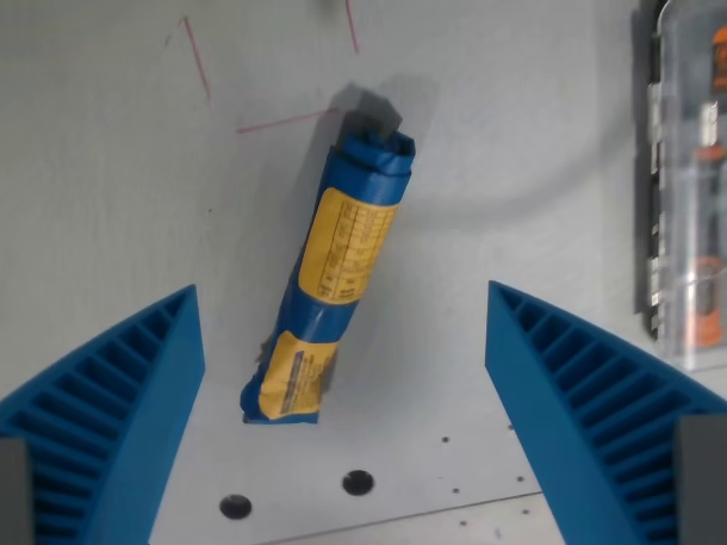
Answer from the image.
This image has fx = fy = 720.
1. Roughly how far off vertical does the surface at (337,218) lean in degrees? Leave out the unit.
54
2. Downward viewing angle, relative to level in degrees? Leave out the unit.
65
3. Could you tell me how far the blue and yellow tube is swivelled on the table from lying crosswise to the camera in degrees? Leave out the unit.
72
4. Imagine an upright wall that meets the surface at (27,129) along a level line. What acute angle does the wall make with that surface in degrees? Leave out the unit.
90
